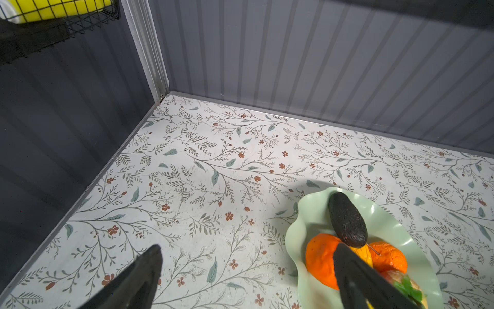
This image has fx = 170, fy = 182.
width of the avocado:
0.048m
the small orange located at x=391, y=261 distance to camera:
0.273m
the avocado camera range:
0.277m
